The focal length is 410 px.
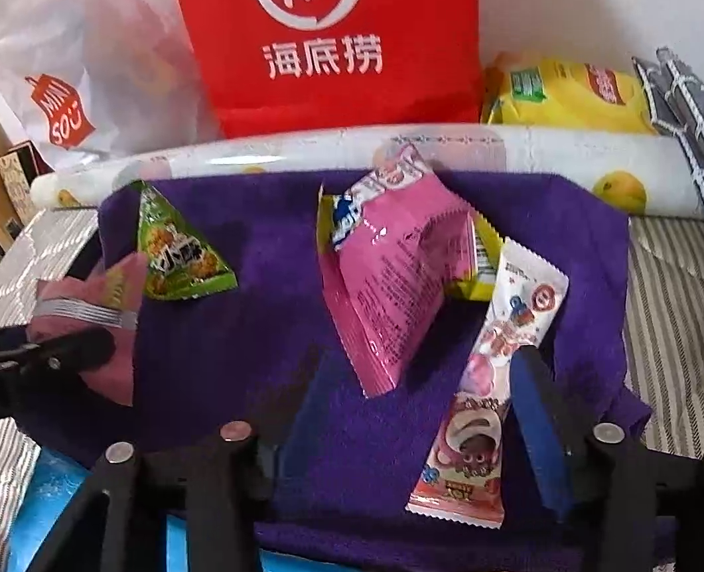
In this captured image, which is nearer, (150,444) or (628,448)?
(628,448)

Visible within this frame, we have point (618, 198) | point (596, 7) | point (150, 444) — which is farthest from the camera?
point (596, 7)

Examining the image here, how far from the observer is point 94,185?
0.326m

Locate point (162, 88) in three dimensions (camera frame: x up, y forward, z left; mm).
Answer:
(171, 313, 180)

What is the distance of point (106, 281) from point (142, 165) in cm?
15.4

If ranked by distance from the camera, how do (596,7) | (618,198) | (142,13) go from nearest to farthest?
(618,198) < (596,7) < (142,13)

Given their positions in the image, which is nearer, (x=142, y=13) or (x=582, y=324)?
(x=582, y=324)

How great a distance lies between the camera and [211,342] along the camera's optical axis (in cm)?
22.4

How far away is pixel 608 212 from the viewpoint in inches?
7.75

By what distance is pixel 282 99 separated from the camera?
0.966ft

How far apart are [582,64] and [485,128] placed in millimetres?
147

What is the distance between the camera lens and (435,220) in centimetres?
16.6

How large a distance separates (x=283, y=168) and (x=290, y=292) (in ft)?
0.281

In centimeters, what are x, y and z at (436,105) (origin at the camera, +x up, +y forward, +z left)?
(12.5, 26.0, -5.6)

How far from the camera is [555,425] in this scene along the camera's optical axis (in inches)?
2.89

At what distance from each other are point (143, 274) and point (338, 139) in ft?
0.486

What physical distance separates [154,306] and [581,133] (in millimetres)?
302

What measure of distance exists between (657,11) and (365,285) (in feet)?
1.222

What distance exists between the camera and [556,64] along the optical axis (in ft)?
0.905

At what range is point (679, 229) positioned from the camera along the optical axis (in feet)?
0.688

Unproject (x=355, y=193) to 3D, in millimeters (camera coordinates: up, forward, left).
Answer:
(42, 185, -1)

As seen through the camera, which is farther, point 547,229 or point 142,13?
point 142,13

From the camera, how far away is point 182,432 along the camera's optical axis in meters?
0.190
